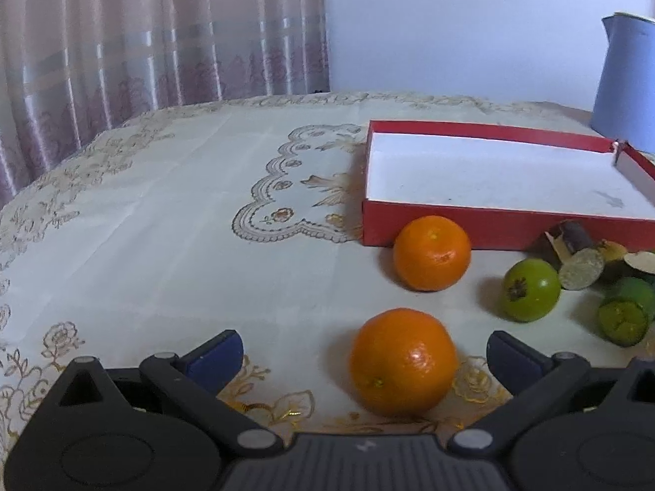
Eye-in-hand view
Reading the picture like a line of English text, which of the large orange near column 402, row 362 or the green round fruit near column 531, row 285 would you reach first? The large orange.
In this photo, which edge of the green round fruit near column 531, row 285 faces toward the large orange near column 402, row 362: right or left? Left.
